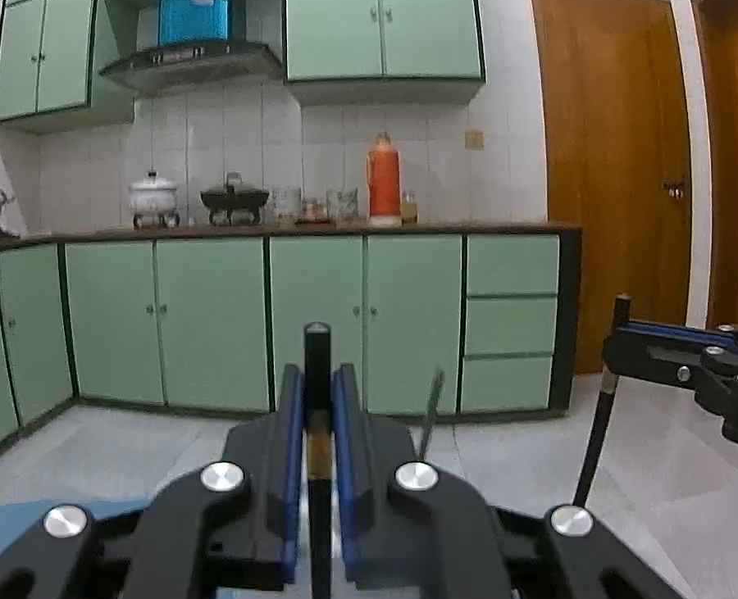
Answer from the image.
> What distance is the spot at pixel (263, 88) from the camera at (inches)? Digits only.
88.6
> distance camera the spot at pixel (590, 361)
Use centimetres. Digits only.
246.1
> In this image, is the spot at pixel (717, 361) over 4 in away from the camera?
yes
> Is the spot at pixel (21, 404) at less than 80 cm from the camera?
no
